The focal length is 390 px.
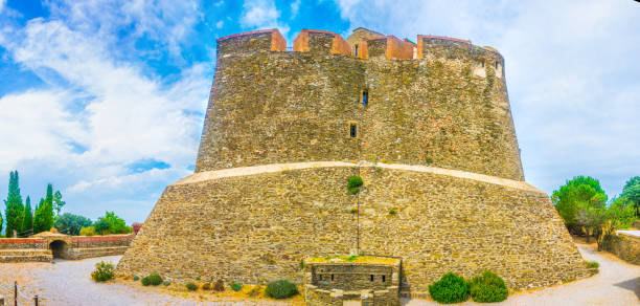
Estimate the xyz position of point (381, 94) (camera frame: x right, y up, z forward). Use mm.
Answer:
(2853, 2707, 18031)

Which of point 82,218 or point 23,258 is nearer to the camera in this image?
point 23,258

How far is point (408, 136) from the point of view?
683 inches

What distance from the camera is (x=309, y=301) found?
13.0 m

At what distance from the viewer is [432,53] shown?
18766 millimetres

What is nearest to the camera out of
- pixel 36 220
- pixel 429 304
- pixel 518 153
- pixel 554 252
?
pixel 429 304

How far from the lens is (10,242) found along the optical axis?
78.8 ft

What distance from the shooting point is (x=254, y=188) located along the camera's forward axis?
16375mm

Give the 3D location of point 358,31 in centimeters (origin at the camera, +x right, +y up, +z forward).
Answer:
(232, 735, 2352)

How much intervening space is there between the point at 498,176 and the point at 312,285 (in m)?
10.3

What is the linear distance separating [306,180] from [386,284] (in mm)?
5236

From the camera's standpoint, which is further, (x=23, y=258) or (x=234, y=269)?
(x=23, y=258)

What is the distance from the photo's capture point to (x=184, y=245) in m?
16.3

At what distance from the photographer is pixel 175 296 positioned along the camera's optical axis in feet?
47.3

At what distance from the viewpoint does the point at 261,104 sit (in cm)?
1794

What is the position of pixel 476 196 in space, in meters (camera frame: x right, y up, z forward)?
(6.67, -1.85, 16.50)

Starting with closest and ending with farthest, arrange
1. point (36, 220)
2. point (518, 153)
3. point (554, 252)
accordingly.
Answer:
point (554, 252) → point (518, 153) → point (36, 220)

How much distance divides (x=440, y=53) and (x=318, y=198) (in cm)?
942

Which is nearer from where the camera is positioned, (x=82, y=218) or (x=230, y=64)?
(x=230, y=64)

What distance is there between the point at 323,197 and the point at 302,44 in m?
7.60

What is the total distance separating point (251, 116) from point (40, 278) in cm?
1211

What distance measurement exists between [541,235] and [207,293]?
14005mm

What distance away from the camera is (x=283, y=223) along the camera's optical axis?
15469 mm
